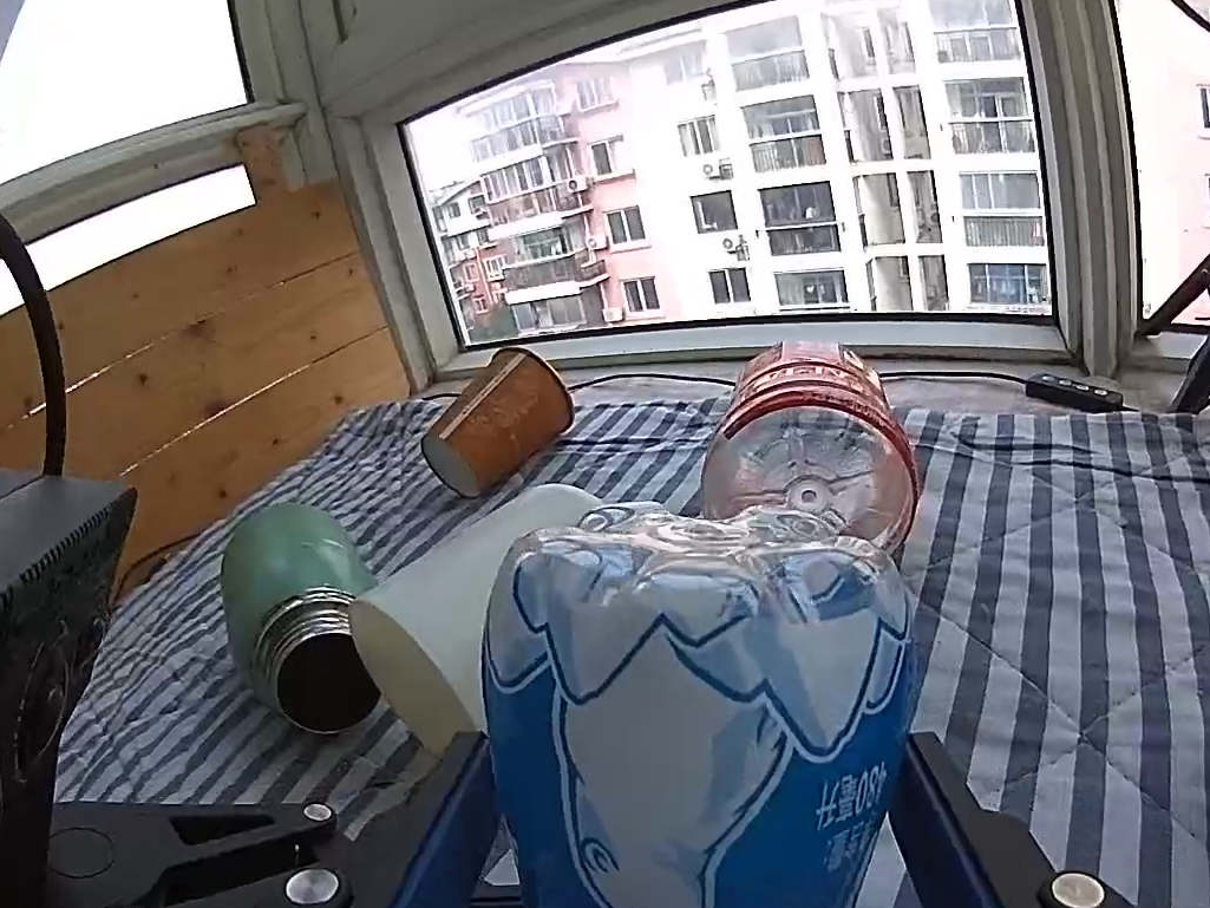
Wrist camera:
### Estimate, in the real 3D scene, the distance from the striped blanket near (1091,568) to the brown cup near (514,403).
35.3 centimeters.

### What does the brown cup near (514,403) measure lengthwise?
10.3 centimeters.

### Of the brown cup near (514,403) and the striped blanket, which has the smaller depth?
The striped blanket.

